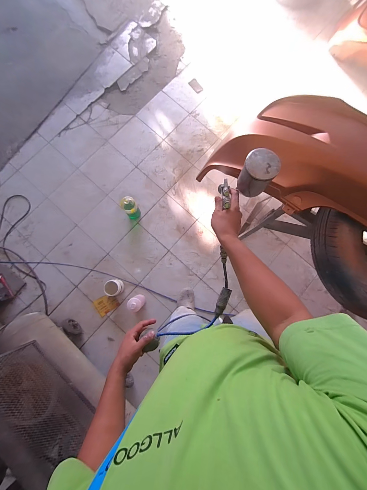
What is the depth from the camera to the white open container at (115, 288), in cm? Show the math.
Edge pixels: (103, 288), (124, 288)
Actual size across the line of sight: about 13.4 cm
Apparent size = 124 - 103 = 21 px
Focal length: about 210 px
Distance = focal length * actual size / apparent size = 210 * 13.4 / 21 = 134.0 cm
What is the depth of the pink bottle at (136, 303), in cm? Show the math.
Edge pixels: (129, 310), (144, 295)
Actual size across the line of sight: about 13.0 cm
Apparent size = sqrt((144 - 129)^2 + (310 - 295)^2) = 21 px
Distance = focal length * actual size / apparent size = 210 * 13.0 / 21 = 130.0 cm
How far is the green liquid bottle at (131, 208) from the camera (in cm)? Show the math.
Edge pixels: (123, 197), (139, 218)
Actual size across the line of sight: about 17.6 cm
Apparent size = sqrt((139 - 123)^2 + (218 - 197)^2) = 26 px
Distance = focal length * actual size / apparent size = 210 * 17.6 / 26 = 142.2 cm
